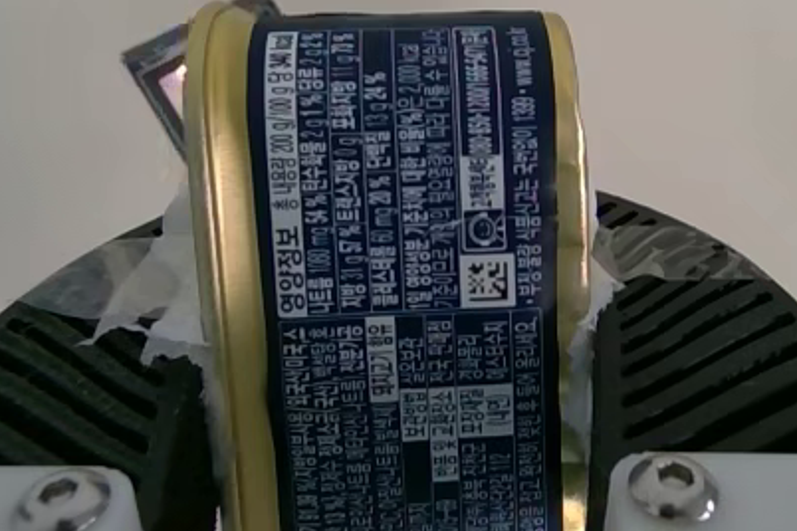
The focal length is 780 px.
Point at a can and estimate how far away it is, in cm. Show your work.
Pixel: (387, 173)
Endpoints: (211, 338), (588, 306)
Size in the image = sqrt((588 - 211)**2 + (338 - 306)**2) = 378 px
Actual size ~ 4.7 cm
Depth = focal length * actual size / size in the image = 780 * 4.7 / 378 = 9.7 cm
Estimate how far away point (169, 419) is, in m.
0.08
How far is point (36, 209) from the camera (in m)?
0.29
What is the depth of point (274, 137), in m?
0.09
